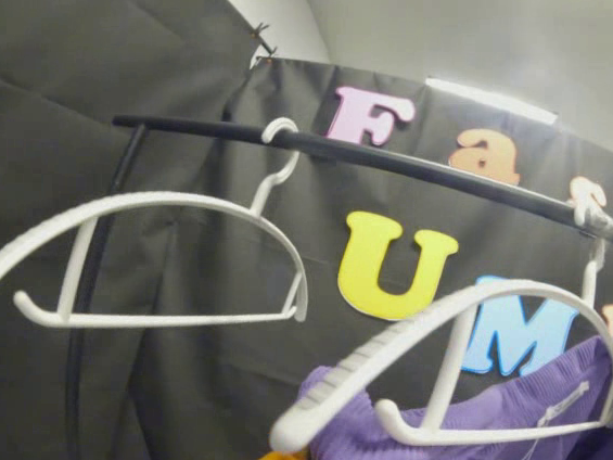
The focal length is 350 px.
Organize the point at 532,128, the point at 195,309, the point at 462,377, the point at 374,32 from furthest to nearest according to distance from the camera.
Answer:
the point at 374,32, the point at 532,128, the point at 195,309, the point at 462,377

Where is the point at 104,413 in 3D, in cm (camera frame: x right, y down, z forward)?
(-60.7, 59.4, 75.3)

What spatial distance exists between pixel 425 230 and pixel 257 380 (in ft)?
2.314

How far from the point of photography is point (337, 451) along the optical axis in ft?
0.299

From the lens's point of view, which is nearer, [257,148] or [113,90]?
[113,90]

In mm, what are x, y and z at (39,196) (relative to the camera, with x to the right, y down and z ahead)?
(-662, -110, 669)

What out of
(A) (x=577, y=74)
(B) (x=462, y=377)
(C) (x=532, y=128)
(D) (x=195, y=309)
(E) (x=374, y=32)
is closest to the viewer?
(B) (x=462, y=377)

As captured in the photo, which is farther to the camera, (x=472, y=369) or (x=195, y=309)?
(x=195, y=309)

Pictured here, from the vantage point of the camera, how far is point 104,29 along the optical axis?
0.701 meters

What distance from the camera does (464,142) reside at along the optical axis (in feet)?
3.627

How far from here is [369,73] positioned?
1.271m

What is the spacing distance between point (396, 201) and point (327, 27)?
283.0 centimetres

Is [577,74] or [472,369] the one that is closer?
[472,369]

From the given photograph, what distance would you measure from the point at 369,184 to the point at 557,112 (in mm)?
3069

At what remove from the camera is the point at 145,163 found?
0.955 m

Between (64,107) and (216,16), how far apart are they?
0.756 meters

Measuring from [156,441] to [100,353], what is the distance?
1.188ft

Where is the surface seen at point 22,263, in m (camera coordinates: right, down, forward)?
(-0.697, 0.072, 0.631)

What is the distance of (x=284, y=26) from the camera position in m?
2.198

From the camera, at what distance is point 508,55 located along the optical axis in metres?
2.296

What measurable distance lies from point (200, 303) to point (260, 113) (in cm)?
80.3

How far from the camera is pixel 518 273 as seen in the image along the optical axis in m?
0.910

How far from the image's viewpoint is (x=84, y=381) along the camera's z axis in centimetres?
72.0
